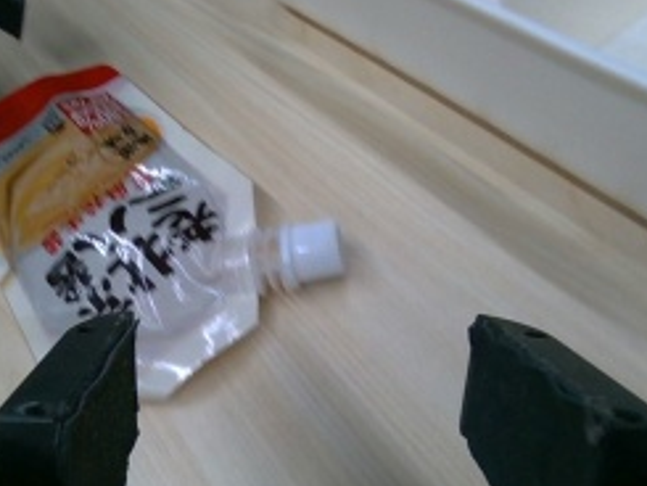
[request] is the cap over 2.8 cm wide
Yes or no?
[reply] No.
